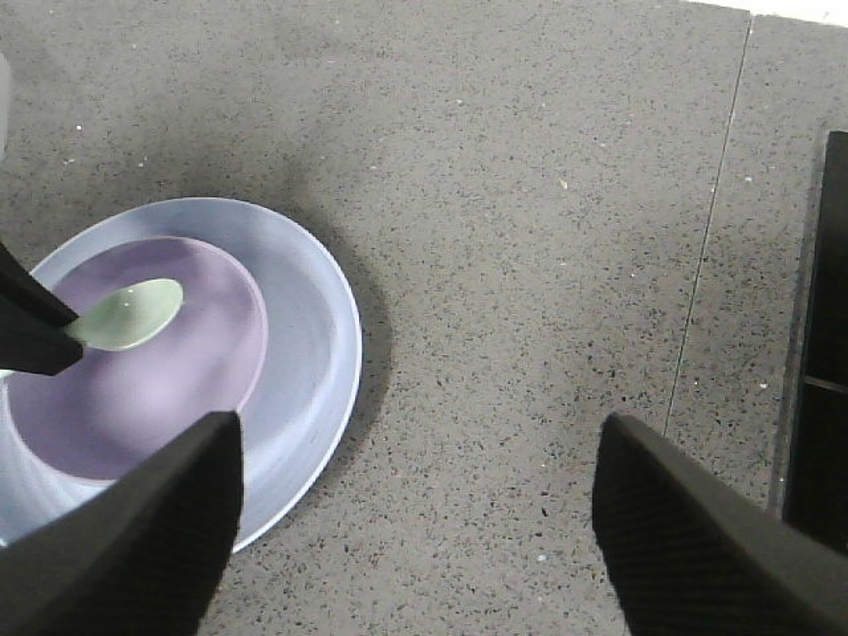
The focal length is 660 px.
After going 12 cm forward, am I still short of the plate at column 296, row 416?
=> yes
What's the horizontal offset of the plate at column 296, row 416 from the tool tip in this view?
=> Approximately 6.7 cm to the left.
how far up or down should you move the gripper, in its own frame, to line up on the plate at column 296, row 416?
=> It's 11.7 cm down in the gripper's frame.
